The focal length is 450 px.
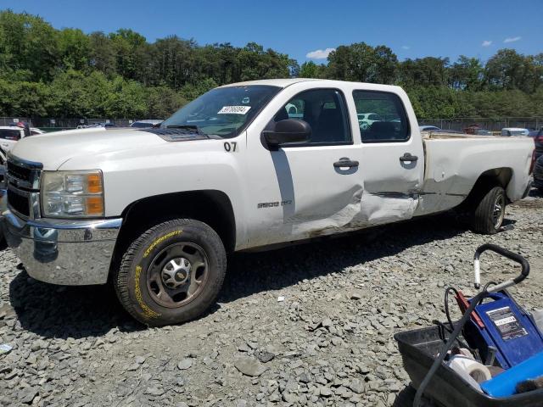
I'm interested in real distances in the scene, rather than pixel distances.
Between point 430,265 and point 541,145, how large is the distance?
943cm

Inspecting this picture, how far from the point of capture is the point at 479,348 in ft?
8.44

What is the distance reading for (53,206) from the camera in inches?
119

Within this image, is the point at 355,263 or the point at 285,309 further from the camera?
the point at 355,263

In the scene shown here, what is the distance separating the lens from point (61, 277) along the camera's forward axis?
307cm

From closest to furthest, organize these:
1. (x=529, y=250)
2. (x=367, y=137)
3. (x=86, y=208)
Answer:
(x=86, y=208)
(x=367, y=137)
(x=529, y=250)

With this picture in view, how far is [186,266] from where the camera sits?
3447mm

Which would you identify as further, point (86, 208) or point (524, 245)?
point (524, 245)

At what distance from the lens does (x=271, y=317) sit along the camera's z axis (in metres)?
3.73

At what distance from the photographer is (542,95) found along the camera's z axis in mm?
76688

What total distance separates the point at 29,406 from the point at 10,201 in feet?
5.32

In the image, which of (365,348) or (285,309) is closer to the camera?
(365,348)

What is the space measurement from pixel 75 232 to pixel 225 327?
1.35 m

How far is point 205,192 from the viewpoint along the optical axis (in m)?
3.52

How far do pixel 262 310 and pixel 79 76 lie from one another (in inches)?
3037

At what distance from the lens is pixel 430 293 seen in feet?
14.0

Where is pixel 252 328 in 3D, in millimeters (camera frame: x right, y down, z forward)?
(-151, 992, 3551)

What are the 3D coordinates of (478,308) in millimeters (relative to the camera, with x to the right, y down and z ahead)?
(1192, 604, 2584)

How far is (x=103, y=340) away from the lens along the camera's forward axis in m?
3.31

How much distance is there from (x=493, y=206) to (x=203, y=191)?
4.44 meters

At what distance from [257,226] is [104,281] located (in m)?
1.29

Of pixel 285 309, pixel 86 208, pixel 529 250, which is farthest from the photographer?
pixel 529 250

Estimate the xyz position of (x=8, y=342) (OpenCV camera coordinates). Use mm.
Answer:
(-1909, 1011, 3246)
